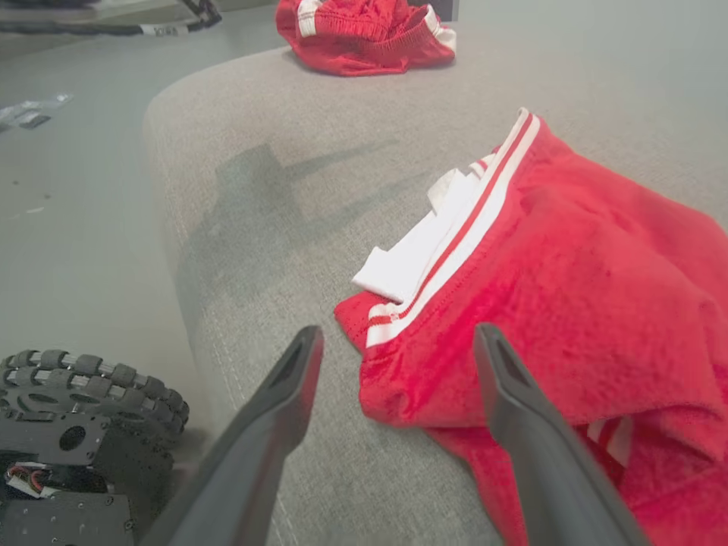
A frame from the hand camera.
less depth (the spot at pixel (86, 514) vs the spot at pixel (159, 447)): the spot at pixel (86, 514)
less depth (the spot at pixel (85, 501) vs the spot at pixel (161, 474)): the spot at pixel (85, 501)
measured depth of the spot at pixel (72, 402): 29 cm
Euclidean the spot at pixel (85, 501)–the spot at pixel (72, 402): 7 cm
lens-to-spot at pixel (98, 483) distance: 27 cm
